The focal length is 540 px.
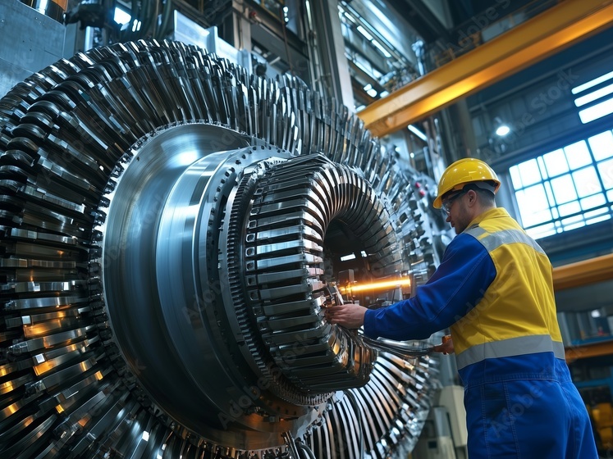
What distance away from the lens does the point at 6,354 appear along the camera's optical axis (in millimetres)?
1273

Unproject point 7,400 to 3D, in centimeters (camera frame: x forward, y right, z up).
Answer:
(128, -71, -41)

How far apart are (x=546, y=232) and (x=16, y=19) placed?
14150mm

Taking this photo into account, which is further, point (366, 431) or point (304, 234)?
point (366, 431)

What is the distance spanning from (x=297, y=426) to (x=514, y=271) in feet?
2.91

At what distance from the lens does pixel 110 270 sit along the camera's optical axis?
1.50 meters

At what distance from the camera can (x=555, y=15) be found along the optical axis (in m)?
4.93

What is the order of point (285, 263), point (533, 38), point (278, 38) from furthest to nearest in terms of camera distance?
point (533, 38) > point (278, 38) > point (285, 263)

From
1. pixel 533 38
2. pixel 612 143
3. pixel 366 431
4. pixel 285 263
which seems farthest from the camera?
pixel 612 143

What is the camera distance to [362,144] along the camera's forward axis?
8.92ft

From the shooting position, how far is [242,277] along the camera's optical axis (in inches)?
59.6

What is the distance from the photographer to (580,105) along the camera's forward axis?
1370 centimetres

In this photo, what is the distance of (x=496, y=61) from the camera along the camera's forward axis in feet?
17.2

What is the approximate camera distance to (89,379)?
137cm

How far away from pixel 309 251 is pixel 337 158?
1.16m

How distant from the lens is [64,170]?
4.69 ft

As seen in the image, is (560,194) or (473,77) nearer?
(473,77)

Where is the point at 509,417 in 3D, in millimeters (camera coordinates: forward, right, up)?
(1523, 573, -532)

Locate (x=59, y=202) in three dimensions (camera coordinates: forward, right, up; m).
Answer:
(1.40, -0.64, 0.07)

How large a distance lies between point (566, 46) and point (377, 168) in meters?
3.48

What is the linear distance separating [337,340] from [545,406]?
0.61 meters

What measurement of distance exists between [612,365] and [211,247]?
12526mm

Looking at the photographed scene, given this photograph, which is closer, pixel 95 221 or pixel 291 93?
pixel 95 221
